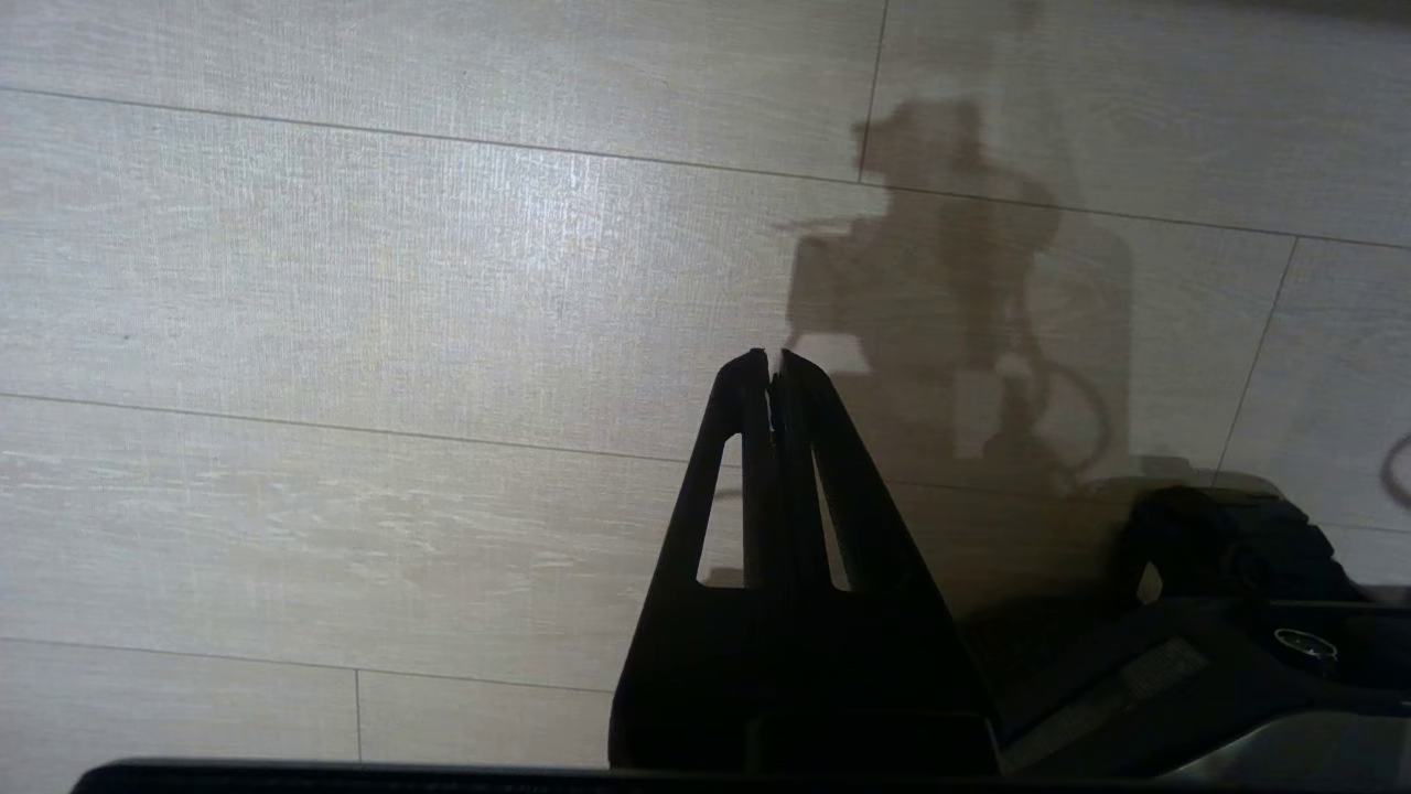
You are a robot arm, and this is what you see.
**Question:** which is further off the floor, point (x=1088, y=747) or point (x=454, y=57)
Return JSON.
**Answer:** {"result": "point (x=1088, y=747)"}

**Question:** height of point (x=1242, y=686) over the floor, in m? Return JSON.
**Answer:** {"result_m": 0.227}

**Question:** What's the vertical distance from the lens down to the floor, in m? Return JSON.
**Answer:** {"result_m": 0.467}

